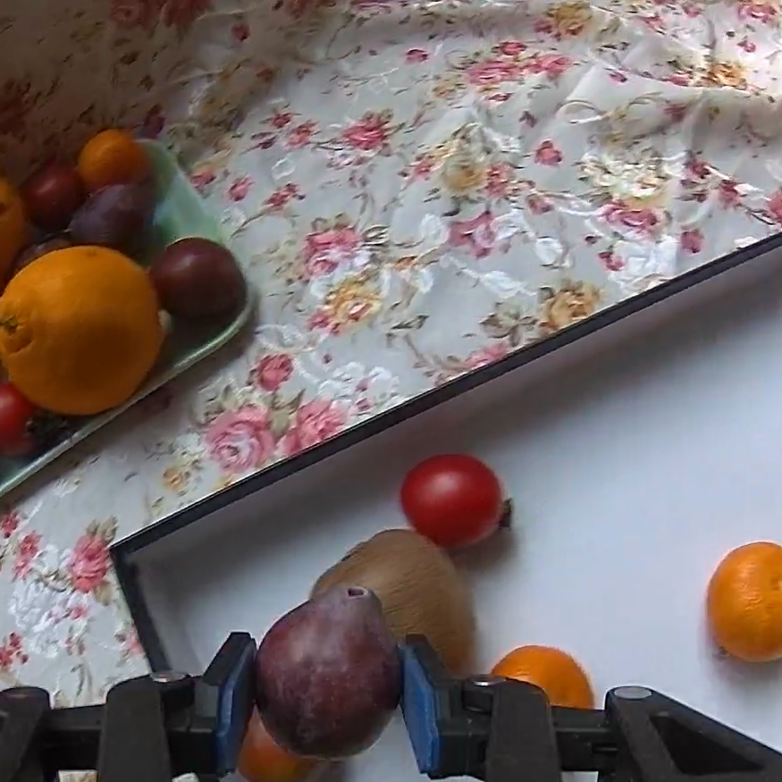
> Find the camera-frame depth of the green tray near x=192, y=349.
about 28.5 cm
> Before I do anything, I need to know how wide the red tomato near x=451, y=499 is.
about 3.5 cm
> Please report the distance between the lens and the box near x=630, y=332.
about 24.5 cm
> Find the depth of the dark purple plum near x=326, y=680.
about 12.4 cm
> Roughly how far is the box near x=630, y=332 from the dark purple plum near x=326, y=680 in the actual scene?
about 19.7 cm
